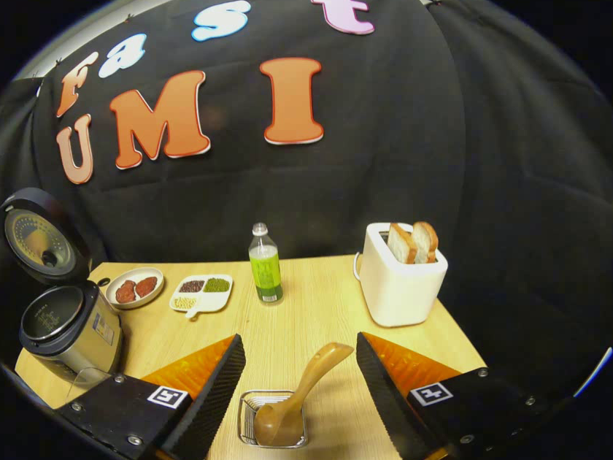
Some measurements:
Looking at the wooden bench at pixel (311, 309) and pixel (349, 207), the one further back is pixel (349, 207).
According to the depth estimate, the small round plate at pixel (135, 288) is 53.8 cm from the camera.
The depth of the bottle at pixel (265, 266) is 46.0 cm.
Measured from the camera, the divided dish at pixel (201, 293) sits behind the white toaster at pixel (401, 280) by 17.4 cm.
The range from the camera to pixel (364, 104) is 56.9 cm.
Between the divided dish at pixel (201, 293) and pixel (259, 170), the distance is 41.2 cm.
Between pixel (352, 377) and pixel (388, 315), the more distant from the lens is pixel (388, 315).
